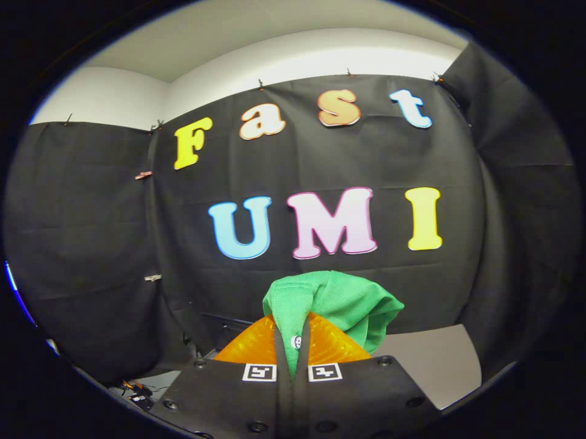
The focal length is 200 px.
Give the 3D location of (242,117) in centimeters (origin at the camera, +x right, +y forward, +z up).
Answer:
(-26.5, 90.1, 62.0)

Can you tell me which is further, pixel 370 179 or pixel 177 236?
pixel 177 236

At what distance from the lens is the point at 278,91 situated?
33.93 inches

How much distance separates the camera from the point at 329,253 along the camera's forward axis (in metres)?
0.813

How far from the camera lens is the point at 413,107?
2.326ft

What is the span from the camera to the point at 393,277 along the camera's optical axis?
75.0cm

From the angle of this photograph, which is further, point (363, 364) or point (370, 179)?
point (370, 179)

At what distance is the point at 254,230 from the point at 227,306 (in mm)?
502

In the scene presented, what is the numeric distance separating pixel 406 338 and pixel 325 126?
102.2 centimetres

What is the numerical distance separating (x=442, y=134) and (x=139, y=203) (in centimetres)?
170.9

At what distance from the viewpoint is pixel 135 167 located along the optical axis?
0.938 metres

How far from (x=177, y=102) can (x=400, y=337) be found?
220.4 centimetres

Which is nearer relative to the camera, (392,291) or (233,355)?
(233,355)

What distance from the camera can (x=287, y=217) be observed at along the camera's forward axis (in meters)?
0.850

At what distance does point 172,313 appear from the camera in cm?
93.8

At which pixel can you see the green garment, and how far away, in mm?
[336,301], 140 mm

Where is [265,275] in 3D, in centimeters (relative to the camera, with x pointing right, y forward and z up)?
(-12.7, 87.3, -29.1)

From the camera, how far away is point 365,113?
30.36 inches
